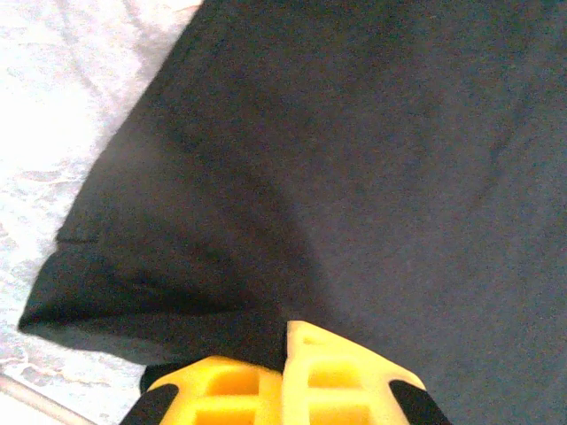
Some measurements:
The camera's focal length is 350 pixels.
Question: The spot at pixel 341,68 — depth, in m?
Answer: I'd estimate 0.130 m.

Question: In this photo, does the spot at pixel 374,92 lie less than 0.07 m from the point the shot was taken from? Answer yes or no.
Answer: No.

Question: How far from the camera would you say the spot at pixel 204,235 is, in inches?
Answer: The spot at pixel 204,235 sits about 5.3 in away.

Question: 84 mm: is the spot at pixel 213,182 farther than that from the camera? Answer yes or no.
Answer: Yes.

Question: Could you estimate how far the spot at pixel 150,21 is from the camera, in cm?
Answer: The spot at pixel 150,21 sits about 11.0 cm away.

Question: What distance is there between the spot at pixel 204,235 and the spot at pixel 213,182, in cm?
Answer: They're about 2.1 cm apart.

